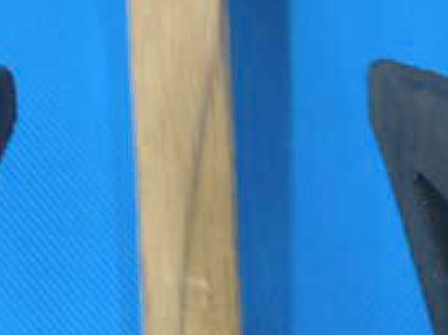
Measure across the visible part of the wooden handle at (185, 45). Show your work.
Real span ≈ 1.9 cm
Endpoints: (131, 47), (226, 44)
Span in pixels = √((226 − 131)² + (47 − 44)²) = 95 px
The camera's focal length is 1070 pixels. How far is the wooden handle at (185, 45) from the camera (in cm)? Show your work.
Distance = focal length × real span / span in pixels = 1070 × 1.9 / 95 = 21.4 cm
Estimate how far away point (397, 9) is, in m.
0.235
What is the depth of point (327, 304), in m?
0.223
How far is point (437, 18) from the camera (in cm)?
23.5
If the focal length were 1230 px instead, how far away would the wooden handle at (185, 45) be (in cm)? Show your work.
Distance = focal length × real span / span in pixels = 1230 × 1.9 / 95 = 24.6 cm
